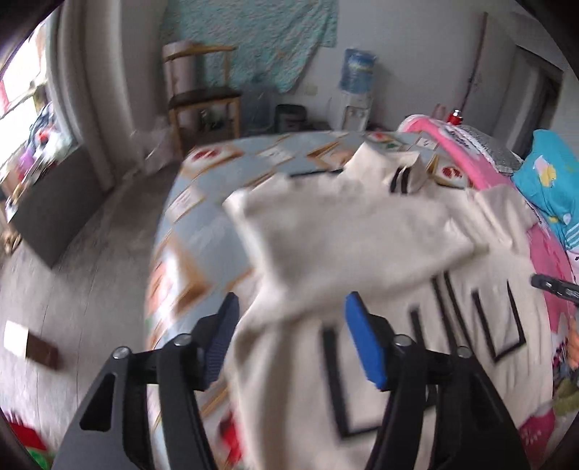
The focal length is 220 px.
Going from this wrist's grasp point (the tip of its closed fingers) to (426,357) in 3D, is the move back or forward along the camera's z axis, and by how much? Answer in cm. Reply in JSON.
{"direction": "back", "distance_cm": 7.0}

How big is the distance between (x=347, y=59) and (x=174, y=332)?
6.292 ft

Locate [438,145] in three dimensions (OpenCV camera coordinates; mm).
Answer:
(450, -295, 513)

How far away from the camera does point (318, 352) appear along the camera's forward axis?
19.2cm

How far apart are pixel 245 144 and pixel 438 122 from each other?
31.09 inches

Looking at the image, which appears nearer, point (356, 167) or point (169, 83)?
point (356, 167)

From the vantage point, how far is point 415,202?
0.343m

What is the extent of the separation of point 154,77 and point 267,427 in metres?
1.847

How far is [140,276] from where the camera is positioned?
735 mm

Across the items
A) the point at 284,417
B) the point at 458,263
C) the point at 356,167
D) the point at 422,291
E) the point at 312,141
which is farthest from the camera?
the point at 312,141

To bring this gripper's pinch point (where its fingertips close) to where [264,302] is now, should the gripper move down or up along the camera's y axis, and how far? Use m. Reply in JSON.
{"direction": "down", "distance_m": 0.023}

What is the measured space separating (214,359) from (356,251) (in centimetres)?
22.6

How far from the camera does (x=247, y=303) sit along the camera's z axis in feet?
0.745

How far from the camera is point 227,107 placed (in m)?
1.321

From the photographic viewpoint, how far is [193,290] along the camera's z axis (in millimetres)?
230

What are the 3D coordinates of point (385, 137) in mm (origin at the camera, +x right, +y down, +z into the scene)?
(278, -305, 549)

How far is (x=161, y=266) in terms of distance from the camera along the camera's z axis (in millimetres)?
261

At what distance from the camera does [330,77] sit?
1.451 metres

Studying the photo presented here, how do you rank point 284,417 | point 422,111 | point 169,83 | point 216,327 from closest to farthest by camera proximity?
point 216,327
point 284,417
point 169,83
point 422,111

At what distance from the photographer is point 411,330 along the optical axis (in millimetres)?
208

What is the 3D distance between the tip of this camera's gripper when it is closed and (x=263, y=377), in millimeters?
91

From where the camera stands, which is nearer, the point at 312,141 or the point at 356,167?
the point at 356,167

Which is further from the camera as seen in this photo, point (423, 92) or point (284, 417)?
point (423, 92)

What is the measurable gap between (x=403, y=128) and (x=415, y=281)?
716 mm

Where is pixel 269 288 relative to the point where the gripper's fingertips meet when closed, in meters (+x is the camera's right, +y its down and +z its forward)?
(-0.019, 0.010, 0.086)

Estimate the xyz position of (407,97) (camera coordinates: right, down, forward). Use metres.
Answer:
(1.131, -1.398, 1.566)

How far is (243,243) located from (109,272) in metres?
0.848
